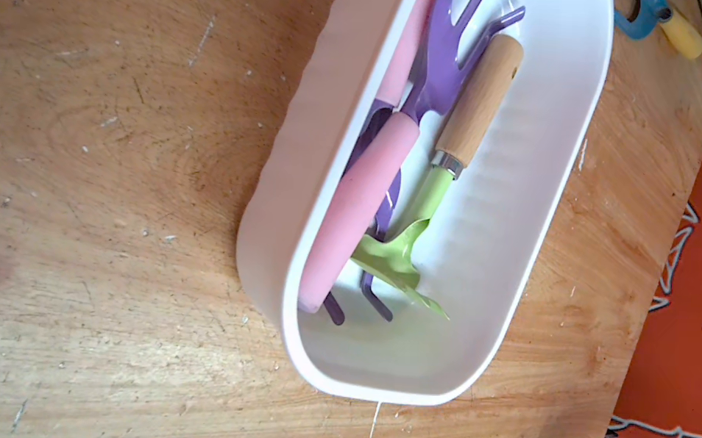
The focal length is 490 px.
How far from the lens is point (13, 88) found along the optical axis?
178 millimetres

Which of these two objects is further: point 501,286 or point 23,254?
point 501,286

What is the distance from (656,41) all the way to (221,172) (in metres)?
0.466

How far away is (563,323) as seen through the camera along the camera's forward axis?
0.486 metres

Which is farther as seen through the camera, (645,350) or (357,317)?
(645,350)

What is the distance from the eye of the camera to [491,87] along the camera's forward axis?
0.946ft

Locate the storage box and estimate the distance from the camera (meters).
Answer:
[539,168], 0.297 meters

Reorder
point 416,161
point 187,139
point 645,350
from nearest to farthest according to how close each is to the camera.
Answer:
1. point 187,139
2. point 416,161
3. point 645,350

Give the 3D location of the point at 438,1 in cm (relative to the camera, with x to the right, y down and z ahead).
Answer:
(4.4, -9.8, 24.3)

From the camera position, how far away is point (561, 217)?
0.433 m

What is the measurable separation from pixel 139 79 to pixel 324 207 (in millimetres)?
82

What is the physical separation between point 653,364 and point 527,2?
0.675 meters

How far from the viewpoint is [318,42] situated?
0.227 metres

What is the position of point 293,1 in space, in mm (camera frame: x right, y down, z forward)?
(-22, -88, 227)

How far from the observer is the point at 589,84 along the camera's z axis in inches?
11.36

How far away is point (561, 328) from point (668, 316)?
377 mm

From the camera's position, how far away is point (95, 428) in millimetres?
217

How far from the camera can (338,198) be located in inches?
9.29
